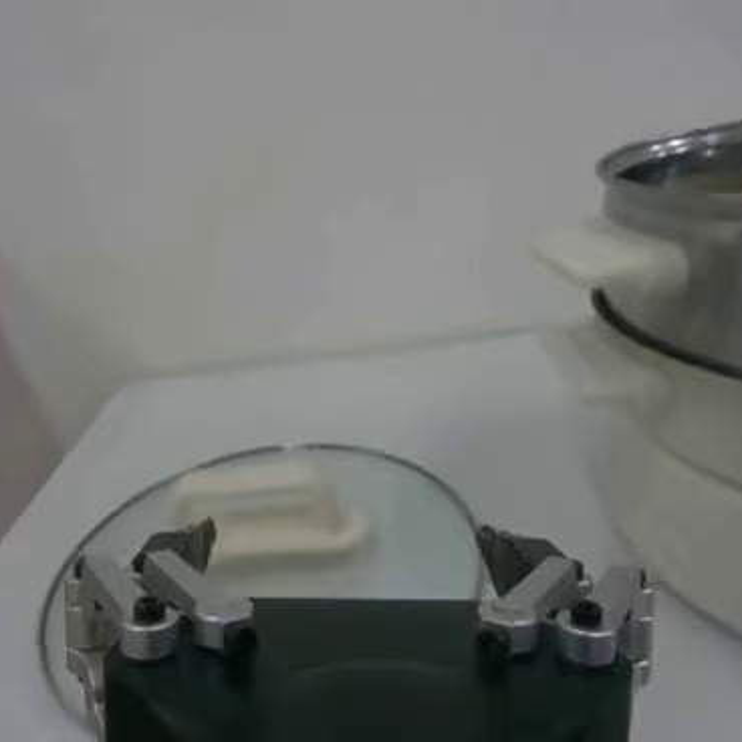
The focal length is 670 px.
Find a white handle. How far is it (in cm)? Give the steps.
Pixel: (599, 257)
Edge pixels: (533, 251), (684, 257)
Span in pixels = √((684 - 533)² + (257 - 251)²) = 151 px
Actual span ≈ 6.9 cm
Depth = focal length · actual span / span in pixels = 670 · 6.9 / 151 = 30.6 cm
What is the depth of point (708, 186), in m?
0.414
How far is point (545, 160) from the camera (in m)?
0.633
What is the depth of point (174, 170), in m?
0.664
